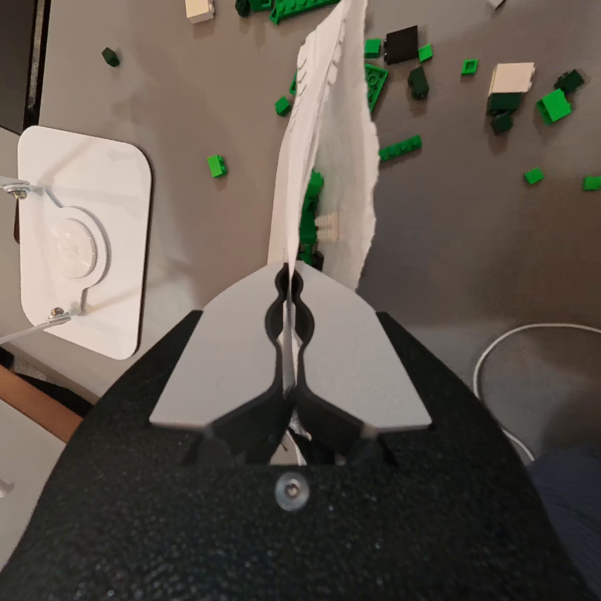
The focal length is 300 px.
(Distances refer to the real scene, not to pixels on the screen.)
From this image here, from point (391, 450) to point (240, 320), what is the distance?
53 millimetres

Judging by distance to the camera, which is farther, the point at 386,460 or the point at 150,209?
the point at 150,209

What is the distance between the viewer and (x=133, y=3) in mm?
232

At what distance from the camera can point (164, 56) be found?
23.7 cm

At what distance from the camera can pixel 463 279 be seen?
0.740 ft

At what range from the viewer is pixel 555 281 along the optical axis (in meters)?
0.212

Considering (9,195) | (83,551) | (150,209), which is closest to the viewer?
(83,551)

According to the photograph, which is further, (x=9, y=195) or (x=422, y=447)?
(x=9, y=195)

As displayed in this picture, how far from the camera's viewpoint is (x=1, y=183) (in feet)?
0.873

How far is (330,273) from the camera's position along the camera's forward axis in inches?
5.68

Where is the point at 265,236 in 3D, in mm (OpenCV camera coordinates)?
(-31, -56, 254)

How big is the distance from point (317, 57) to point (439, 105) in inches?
5.38

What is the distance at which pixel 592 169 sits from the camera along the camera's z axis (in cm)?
19.1

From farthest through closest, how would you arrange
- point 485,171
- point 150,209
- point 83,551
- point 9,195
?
1. point 9,195
2. point 150,209
3. point 485,171
4. point 83,551

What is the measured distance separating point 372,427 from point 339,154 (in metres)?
0.104

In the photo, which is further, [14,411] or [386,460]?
[14,411]

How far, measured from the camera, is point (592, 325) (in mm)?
213

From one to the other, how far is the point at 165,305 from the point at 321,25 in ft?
0.864

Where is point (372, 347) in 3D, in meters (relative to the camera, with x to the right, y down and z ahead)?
(0.020, 0.013, 0.084)

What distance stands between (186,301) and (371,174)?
0.236 m

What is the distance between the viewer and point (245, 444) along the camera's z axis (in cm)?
7.3

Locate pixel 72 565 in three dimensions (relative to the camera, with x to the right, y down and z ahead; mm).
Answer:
(-32, 37, 42)

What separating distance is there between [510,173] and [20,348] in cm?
54.9
